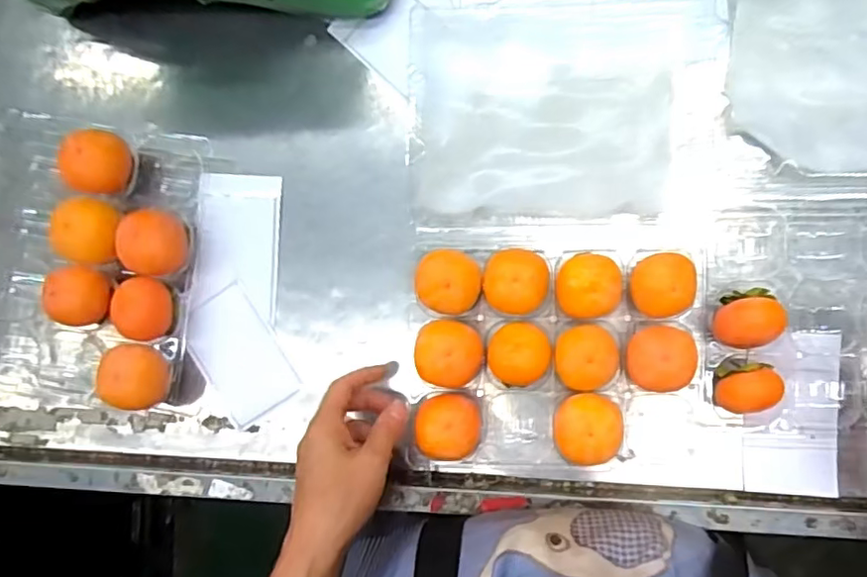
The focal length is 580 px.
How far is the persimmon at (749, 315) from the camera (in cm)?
42.7
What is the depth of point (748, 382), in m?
0.41
